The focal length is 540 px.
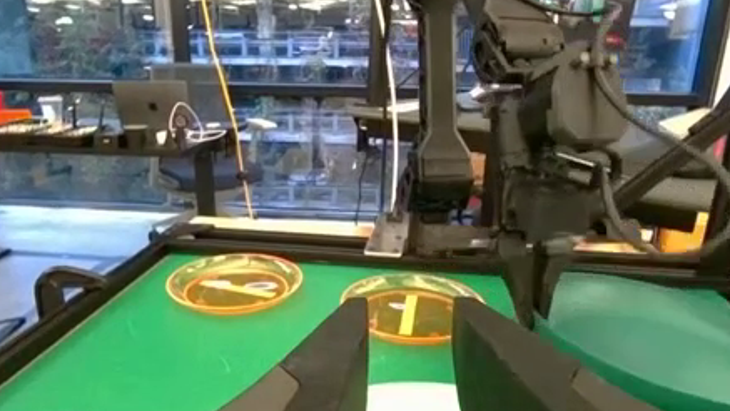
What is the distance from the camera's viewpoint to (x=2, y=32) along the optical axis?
10.500 ft

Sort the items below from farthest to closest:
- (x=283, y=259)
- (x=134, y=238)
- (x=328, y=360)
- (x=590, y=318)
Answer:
(x=134, y=238)
(x=283, y=259)
(x=590, y=318)
(x=328, y=360)

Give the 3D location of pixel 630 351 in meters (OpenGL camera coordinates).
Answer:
(0.255, -0.140, -0.515)

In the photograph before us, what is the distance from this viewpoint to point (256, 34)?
3.166 m

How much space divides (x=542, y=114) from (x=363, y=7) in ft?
9.445

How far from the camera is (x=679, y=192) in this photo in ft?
2.875

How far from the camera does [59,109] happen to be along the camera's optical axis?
2.231 m

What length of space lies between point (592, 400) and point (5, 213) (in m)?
3.870

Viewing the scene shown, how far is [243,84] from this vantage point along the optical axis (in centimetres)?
323.5

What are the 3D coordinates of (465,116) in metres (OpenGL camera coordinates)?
(0.128, 0.114, -0.697)

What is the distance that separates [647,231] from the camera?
87.9 centimetres

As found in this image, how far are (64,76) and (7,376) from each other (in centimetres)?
331.2

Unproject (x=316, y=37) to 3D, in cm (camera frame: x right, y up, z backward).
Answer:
(-28.0, 96.7, -315.0)

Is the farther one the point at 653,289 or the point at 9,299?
the point at 9,299

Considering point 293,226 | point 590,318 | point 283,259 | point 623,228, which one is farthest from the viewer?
point 293,226

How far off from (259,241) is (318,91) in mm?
2567

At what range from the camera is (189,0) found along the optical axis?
312.8cm

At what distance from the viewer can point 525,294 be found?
0.467m

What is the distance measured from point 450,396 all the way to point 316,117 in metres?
2.938

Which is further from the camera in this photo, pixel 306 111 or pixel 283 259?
pixel 306 111

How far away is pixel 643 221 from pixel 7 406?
88.2cm

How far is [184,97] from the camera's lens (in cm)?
209.4

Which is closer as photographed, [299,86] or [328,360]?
[328,360]
